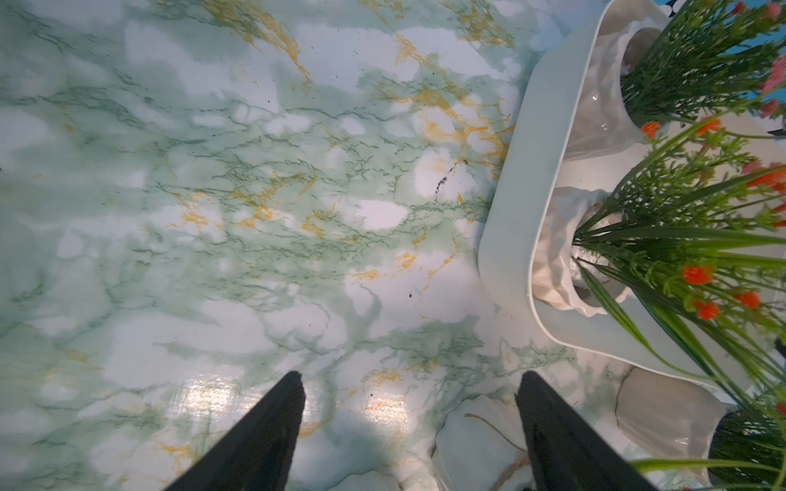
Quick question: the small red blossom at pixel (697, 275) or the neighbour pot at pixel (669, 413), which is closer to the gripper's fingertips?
the small red blossom

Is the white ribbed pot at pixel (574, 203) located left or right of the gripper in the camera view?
right

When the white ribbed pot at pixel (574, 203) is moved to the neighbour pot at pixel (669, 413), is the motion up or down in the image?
down

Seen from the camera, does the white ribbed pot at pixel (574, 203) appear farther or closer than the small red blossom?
farther

